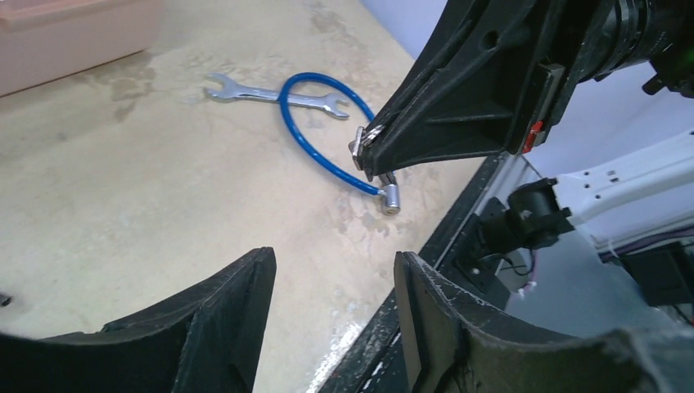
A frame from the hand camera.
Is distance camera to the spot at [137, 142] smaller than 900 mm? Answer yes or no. Yes.
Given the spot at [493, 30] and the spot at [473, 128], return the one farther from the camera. spot at [473, 128]
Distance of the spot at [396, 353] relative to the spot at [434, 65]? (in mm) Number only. 358
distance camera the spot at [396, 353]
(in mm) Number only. 426
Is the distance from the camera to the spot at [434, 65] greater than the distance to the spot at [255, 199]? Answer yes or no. No.
